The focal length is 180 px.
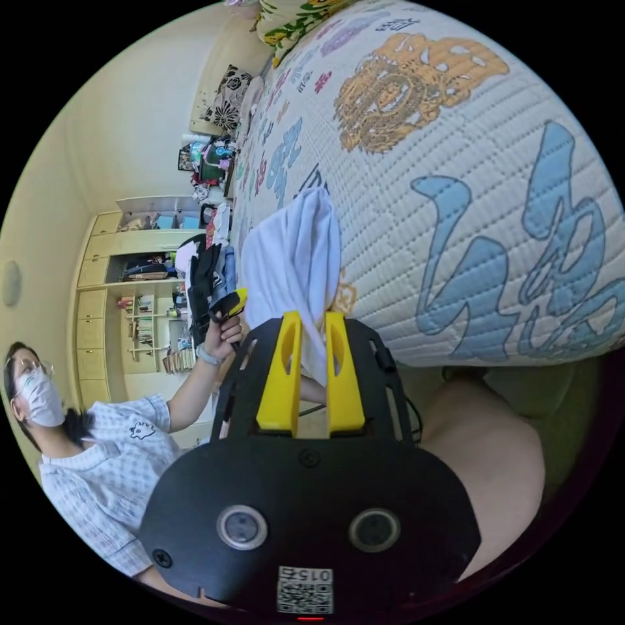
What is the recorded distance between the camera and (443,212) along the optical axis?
63 mm

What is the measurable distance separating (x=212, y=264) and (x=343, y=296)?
0.659 m

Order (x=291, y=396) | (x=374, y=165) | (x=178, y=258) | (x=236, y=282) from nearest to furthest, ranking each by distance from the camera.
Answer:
1. (x=291, y=396)
2. (x=374, y=165)
3. (x=236, y=282)
4. (x=178, y=258)

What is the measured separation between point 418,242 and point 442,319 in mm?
41

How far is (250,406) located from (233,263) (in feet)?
2.492

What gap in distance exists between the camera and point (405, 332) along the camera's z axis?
101 millimetres

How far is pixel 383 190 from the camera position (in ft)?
0.290

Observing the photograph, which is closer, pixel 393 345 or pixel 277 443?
pixel 277 443

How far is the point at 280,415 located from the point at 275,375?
19mm

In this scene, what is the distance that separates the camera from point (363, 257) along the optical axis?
109 mm

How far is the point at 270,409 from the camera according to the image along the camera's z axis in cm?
6.3

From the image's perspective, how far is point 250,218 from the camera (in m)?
0.422

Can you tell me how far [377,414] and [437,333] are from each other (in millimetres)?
57

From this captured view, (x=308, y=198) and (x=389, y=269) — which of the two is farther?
(x=308, y=198)

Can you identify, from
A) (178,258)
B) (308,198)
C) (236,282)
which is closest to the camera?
(308,198)

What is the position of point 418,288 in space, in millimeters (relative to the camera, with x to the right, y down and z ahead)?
(54, -15, 84)

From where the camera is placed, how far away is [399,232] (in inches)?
3.34

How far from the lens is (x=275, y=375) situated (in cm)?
7.6

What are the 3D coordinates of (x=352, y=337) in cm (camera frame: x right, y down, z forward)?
(2.0, 1.1, 9.5)

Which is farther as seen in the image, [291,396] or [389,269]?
[389,269]

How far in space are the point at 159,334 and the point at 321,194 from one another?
2.958 meters

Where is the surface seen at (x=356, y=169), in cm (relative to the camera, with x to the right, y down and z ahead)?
(3.0, -10.5, 10.3)

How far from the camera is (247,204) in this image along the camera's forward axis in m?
0.486
